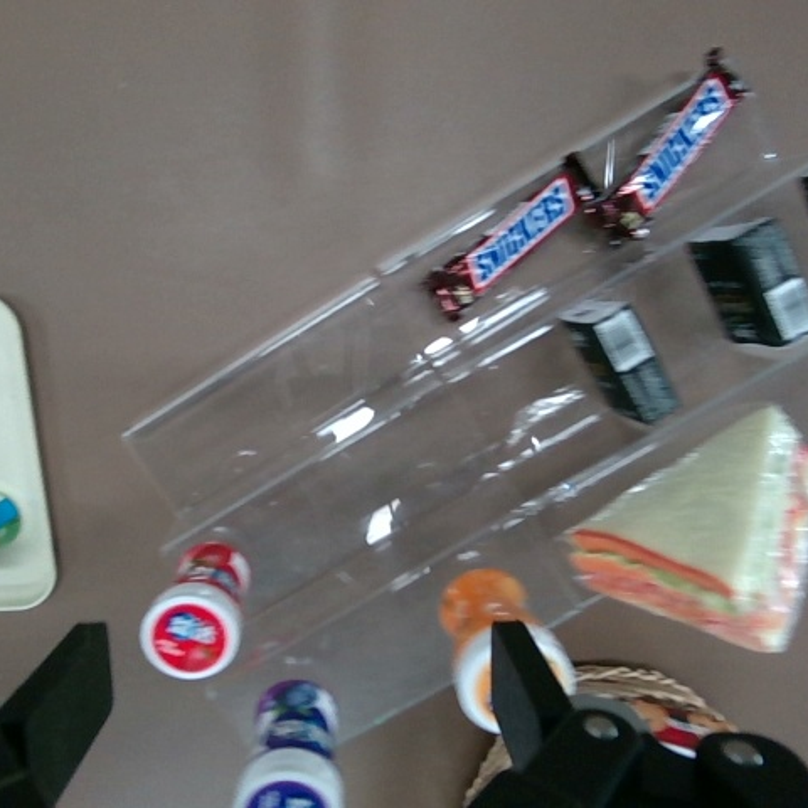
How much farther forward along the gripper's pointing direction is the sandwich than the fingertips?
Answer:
16.8cm
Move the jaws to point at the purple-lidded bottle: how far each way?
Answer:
left: 2.1cm, down: 15.4cm
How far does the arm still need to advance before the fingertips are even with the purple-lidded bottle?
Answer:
17.8cm
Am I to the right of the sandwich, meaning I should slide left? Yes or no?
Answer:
no
